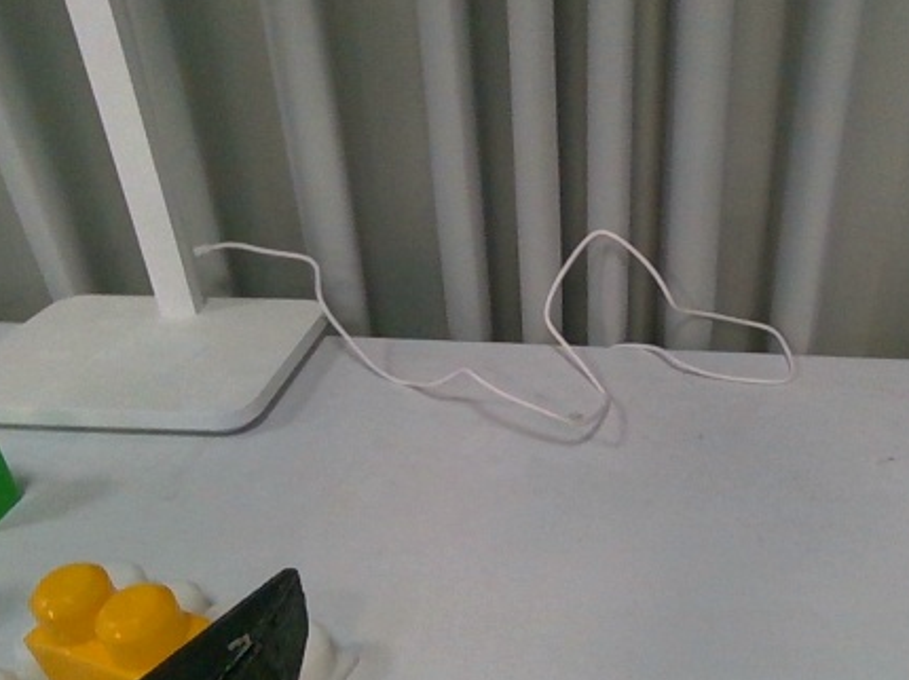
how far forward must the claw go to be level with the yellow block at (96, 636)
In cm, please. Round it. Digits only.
13

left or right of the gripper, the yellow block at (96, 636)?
left

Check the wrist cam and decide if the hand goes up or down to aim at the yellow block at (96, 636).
down

